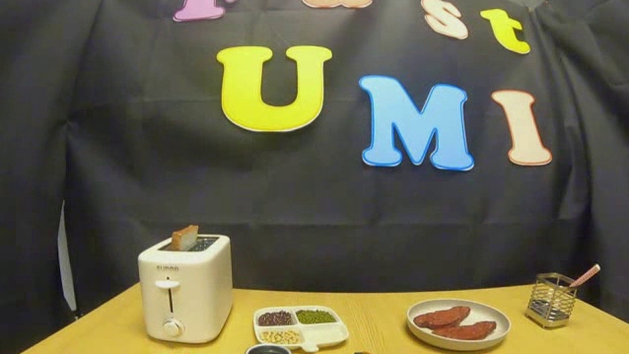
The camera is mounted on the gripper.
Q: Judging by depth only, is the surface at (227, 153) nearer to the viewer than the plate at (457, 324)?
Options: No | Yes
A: No
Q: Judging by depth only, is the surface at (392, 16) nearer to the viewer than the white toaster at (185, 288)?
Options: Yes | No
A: No
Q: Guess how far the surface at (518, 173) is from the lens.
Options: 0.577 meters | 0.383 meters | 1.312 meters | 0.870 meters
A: 0.870 meters
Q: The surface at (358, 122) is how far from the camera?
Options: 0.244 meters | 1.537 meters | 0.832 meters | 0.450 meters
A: 0.832 meters
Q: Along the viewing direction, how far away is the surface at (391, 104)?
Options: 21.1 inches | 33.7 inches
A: 33.7 inches
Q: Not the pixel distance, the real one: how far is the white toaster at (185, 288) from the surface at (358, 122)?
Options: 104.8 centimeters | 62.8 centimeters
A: 62.8 centimeters
